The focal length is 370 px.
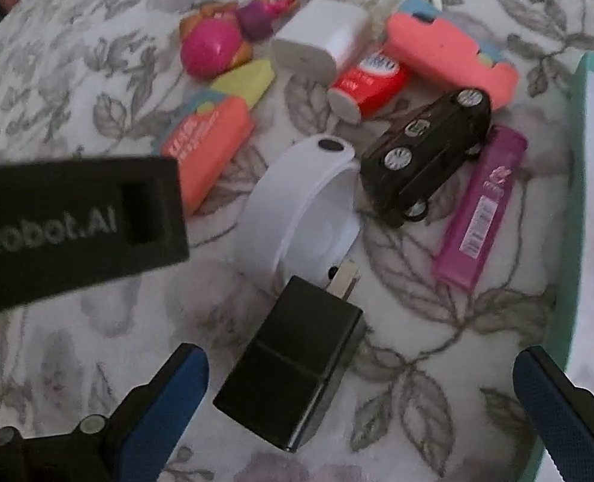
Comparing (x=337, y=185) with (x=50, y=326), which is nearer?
(x=337, y=185)

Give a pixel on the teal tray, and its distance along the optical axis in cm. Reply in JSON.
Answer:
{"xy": [561, 338], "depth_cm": 10.4}

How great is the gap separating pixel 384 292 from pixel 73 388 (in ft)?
0.562

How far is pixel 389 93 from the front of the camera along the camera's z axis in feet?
0.538

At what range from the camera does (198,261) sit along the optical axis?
0.169 meters

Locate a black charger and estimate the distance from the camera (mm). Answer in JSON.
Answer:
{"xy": [292, 371], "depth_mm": 107}

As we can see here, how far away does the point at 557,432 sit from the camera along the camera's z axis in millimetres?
66

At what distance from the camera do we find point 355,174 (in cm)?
14.5

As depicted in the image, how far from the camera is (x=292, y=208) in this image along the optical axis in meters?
0.117

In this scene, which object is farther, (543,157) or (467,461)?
(543,157)

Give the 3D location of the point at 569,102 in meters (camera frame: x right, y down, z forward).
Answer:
(0.148, -0.079, 0.153)

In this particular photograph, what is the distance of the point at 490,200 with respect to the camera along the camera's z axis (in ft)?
0.450

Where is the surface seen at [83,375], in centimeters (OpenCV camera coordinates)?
(-11.7, 7.0, 16.4)

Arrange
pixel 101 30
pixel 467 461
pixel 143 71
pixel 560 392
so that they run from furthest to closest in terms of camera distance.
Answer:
pixel 101 30 → pixel 143 71 → pixel 467 461 → pixel 560 392

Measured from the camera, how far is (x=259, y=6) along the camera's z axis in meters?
0.189

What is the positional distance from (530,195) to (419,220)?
56 millimetres

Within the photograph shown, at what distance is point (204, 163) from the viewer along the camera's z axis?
0.165 meters

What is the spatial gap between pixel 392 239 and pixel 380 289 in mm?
22

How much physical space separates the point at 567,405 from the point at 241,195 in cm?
15.6
